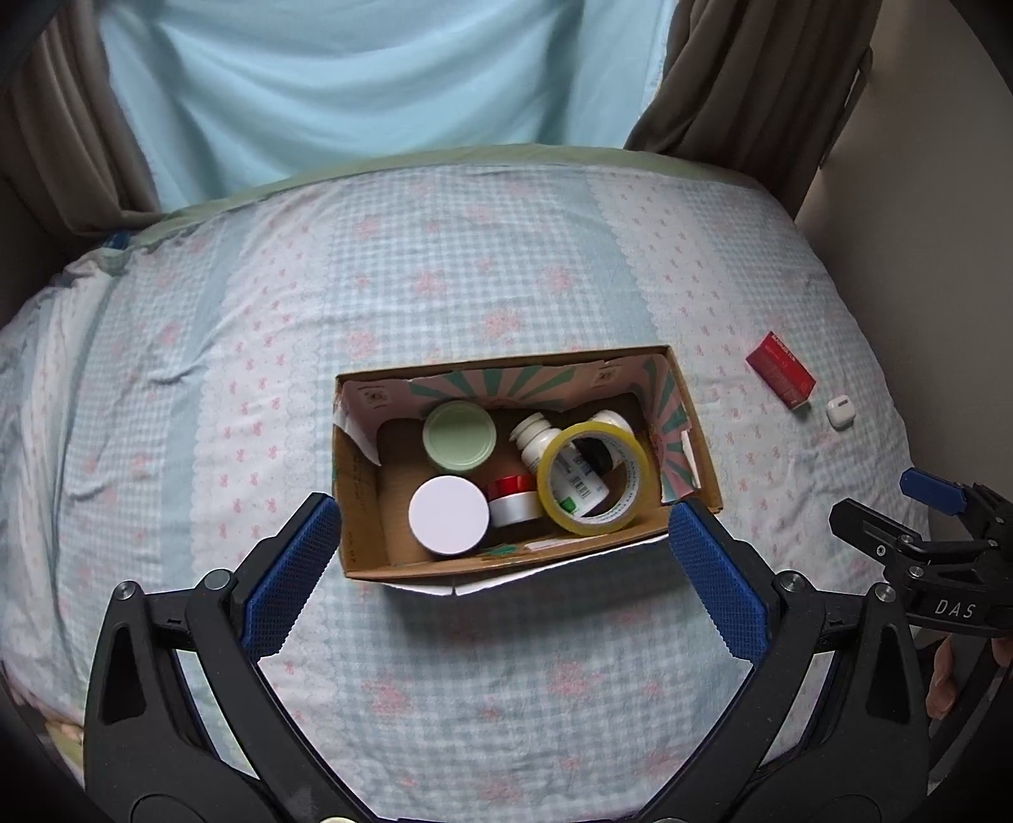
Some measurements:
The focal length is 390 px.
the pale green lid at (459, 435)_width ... 2.7 in
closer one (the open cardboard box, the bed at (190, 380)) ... The open cardboard box
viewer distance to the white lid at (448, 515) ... 12.5 in
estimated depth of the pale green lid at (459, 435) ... 14.3 in
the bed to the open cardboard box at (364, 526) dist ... 13.8 in
